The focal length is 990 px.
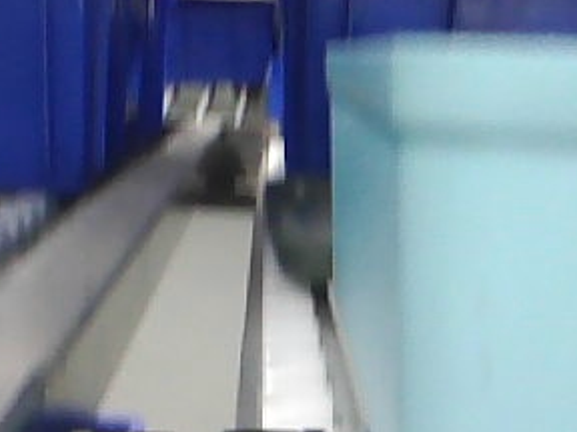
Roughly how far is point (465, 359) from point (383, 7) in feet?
1.423

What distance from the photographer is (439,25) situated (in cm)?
63.7

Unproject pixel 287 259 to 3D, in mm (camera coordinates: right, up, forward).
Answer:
(-1, -22, 497)

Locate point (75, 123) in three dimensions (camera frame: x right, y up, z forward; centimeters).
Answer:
(-13.6, 6.0, 62.5)

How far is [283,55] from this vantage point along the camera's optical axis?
647 mm

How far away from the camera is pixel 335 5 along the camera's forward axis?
2.069 ft

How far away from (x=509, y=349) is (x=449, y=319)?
15mm

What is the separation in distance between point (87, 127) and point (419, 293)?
1.419ft

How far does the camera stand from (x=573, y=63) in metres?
0.205

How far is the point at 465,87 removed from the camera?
0.206m

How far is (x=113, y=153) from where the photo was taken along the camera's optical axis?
70.7cm

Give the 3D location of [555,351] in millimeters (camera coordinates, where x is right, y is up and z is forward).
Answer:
(59, -30, 229)

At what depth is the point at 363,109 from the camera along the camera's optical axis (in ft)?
0.989

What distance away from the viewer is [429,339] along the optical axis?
9.25 inches

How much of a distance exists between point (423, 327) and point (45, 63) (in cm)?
44.3

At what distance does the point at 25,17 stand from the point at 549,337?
18.33 inches

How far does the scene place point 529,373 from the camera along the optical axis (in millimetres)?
230

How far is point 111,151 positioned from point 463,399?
501 millimetres
